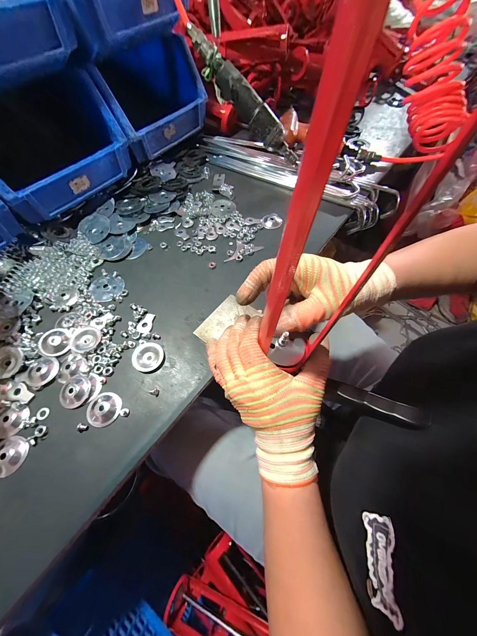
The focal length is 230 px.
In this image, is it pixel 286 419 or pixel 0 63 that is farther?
pixel 0 63

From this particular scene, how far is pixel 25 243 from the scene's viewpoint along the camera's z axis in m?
0.34

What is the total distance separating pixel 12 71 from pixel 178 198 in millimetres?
233

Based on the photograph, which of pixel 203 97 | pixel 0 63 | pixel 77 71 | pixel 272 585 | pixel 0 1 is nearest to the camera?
pixel 272 585

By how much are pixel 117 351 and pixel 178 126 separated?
0.44 metres

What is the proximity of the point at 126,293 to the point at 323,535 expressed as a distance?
335 mm

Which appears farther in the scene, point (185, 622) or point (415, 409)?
point (185, 622)

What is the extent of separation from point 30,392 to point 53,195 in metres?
0.28

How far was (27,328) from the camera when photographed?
0.28 meters

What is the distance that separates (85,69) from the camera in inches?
12.81

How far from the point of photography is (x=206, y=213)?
1.287ft

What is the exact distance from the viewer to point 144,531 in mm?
492

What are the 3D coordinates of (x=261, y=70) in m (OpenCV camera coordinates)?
(0.055, -0.598, 0.553)

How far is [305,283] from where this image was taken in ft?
0.72

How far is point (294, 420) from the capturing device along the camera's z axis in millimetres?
200

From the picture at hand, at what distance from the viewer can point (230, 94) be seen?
37.1 cm

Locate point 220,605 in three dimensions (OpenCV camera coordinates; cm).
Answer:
(-2.7, 42.8, 34.1)

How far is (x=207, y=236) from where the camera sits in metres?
0.37

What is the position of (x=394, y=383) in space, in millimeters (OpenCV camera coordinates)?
(146, 61, 214)

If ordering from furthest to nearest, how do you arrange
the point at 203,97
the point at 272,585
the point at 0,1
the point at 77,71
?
the point at 203,97
the point at 77,71
the point at 0,1
the point at 272,585

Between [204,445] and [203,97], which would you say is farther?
[203,97]

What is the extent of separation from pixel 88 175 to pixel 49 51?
5.08 inches

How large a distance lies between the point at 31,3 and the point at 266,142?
319 millimetres
